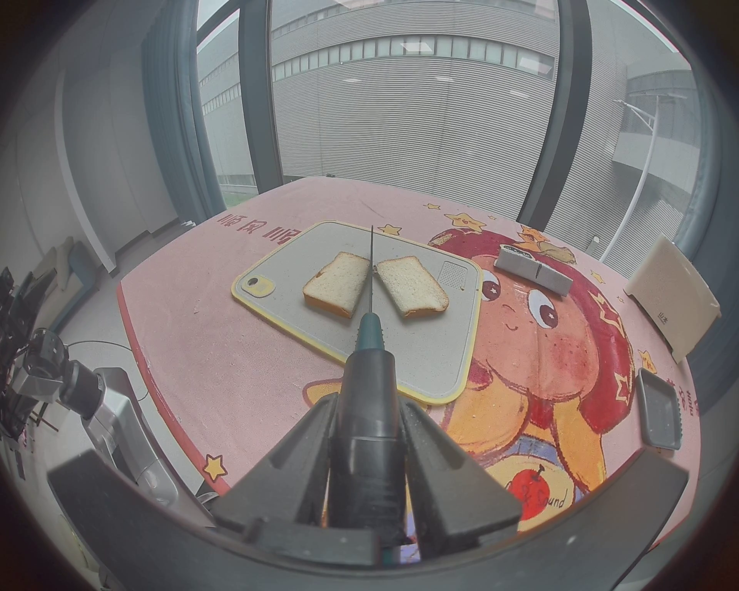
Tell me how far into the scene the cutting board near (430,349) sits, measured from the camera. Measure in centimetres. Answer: Close to 15.8 centimetres.
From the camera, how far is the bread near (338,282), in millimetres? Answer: 194 millimetres or so.
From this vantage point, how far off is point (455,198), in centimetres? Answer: 79.4 centimetres, roughly.
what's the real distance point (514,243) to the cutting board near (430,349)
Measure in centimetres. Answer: I'd say 29.6 centimetres.
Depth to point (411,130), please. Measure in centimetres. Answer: Looks like 68.6 centimetres.
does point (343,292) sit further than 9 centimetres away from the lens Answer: Yes.
